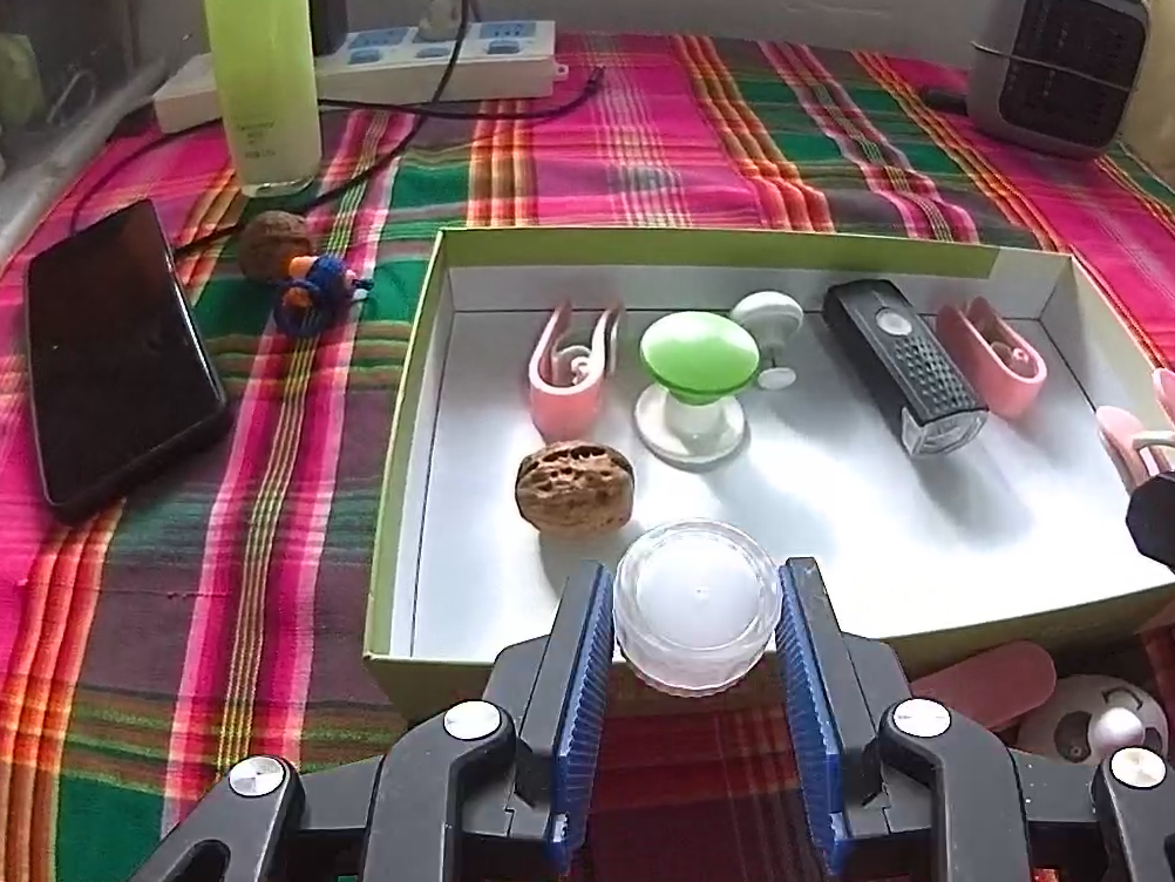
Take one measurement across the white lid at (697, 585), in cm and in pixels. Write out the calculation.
True size ≈ 2.8 cm
Opposite edges: (697, 521), (697, 694)
Size in the image = 694 - 521 = 173 px
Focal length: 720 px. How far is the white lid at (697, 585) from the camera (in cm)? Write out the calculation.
Depth = focal length · true size / size in the image = 720 · 2.8 / 173 = 11.7 cm
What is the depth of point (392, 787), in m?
0.064
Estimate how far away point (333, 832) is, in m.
0.061
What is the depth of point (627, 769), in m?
0.148
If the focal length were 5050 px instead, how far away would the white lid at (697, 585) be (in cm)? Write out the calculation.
Depth = focal length · true size / size in the image = 5050 · 2.8 / 173 = 81.7 cm
